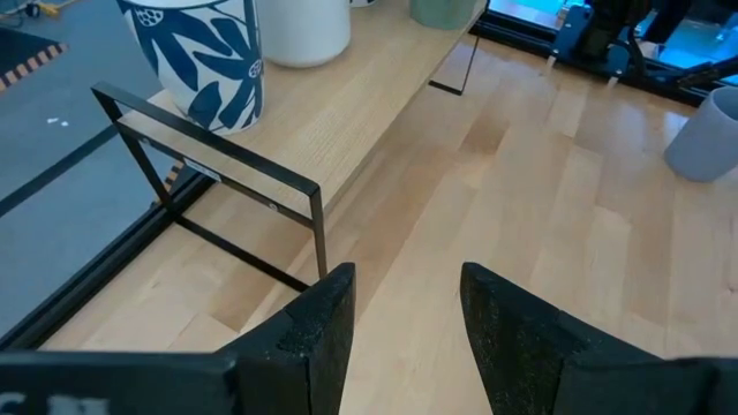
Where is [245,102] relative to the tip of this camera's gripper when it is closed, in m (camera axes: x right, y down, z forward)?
(-0.109, -0.104, 0.178)

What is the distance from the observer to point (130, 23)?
23.1cm

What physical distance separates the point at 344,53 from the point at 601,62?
1.661ft

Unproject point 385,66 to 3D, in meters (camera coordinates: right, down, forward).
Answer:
(0.014, -0.148, 0.380)

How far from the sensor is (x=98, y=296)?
37.1 centimetres

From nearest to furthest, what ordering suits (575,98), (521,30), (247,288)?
(247,288) < (575,98) < (521,30)

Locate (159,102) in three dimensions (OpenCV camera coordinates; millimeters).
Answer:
(-181, -93, 315)

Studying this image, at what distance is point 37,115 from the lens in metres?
1.691

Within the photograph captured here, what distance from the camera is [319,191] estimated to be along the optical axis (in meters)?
0.244

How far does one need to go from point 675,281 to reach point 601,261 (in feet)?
0.273

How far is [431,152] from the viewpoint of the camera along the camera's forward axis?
0.521 metres

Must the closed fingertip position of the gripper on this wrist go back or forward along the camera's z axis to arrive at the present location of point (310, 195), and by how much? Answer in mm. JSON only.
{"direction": "forward", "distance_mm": 129}

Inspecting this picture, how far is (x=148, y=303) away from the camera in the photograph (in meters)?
0.371

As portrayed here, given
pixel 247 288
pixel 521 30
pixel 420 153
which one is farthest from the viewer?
pixel 521 30

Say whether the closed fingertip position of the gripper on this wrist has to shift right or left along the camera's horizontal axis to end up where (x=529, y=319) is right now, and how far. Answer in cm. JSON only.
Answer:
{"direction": "right", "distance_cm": 1.9}

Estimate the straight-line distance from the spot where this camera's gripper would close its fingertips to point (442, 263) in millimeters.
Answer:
320

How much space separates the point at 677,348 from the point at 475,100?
0.413m

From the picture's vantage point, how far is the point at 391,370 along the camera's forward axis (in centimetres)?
34.8

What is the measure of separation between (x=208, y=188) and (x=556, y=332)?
46.0cm

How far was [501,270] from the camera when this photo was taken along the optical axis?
16.47 inches

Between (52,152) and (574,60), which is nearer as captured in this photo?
(574,60)

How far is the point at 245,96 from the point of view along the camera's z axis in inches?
11.13

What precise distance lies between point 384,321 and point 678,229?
39.8 cm

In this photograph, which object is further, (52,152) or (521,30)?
(52,152)

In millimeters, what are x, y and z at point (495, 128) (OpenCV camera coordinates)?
(185, -125, 561)

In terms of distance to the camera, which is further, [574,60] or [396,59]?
[574,60]

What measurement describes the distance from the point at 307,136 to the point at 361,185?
0.569 ft
